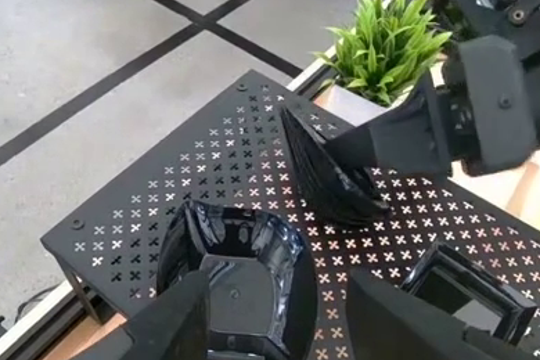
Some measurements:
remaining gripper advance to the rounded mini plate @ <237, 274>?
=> 13.5 centimetres
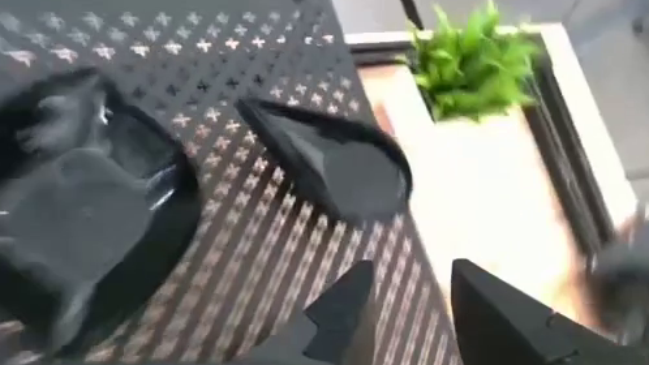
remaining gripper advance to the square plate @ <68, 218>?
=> 5.2 centimetres
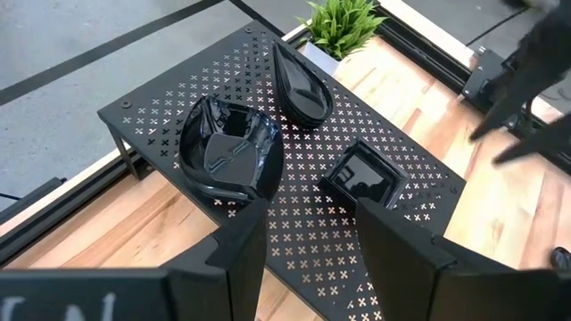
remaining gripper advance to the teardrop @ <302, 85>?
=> 20.2 centimetres
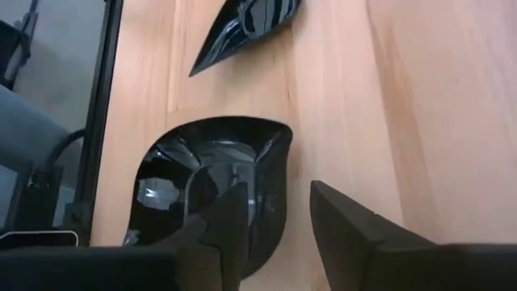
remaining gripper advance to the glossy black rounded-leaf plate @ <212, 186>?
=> 2.0 centimetres
